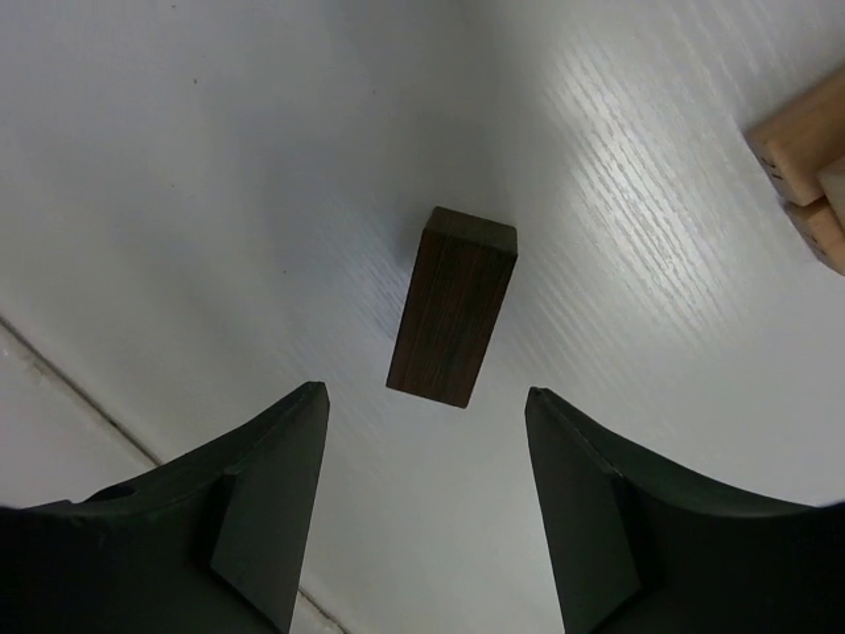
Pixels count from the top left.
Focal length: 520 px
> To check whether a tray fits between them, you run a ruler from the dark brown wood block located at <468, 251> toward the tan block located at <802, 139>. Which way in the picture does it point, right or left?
right
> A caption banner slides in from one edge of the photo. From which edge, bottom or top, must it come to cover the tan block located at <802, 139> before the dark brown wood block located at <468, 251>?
top
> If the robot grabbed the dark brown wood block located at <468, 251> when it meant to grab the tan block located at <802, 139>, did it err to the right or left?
left
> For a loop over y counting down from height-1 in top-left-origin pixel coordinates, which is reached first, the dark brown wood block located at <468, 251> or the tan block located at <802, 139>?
the dark brown wood block
